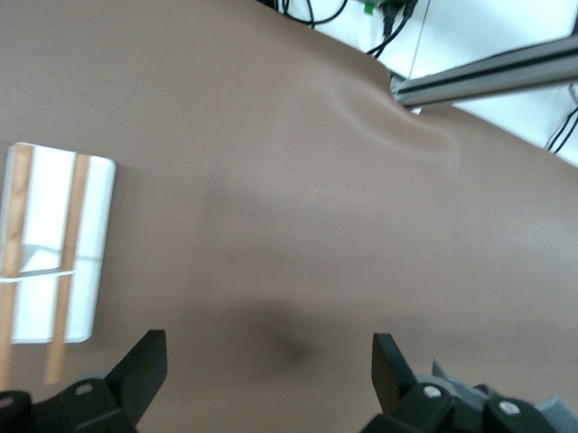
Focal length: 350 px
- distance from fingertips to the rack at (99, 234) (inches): 14.6
